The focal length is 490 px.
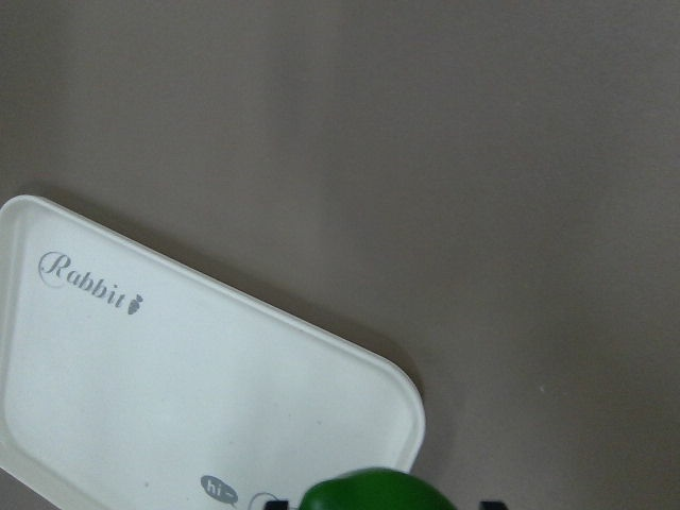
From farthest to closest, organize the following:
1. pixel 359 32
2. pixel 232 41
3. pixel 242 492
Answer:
pixel 242 492, pixel 232 41, pixel 359 32

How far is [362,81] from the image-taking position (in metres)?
0.24

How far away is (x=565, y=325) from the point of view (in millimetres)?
233

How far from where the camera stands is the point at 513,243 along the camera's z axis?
23.4 centimetres

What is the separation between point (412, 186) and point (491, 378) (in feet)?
0.35

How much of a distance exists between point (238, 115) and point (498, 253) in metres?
0.16

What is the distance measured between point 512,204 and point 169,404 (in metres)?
0.24

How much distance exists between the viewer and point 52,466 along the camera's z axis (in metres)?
0.37

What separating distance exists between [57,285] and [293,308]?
175 millimetres

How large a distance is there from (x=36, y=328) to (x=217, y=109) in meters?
0.21

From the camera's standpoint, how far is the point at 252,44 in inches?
10.20

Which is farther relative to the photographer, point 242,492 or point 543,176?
point 242,492

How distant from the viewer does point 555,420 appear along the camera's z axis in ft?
0.80

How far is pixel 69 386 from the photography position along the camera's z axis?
34.8cm

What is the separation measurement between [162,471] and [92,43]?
0.910ft

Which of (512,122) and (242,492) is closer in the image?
(512,122)

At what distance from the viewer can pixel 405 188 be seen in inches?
9.70

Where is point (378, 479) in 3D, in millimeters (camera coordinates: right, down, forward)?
(11, 69, 149)

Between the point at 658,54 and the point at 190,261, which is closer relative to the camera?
the point at 658,54

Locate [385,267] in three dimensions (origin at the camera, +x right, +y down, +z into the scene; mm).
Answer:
(23, 7, 258)

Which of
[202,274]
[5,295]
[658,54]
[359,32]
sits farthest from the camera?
[5,295]

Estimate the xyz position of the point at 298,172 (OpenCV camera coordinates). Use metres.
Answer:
(-0.023, -0.043, 0.264)

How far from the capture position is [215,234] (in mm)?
288
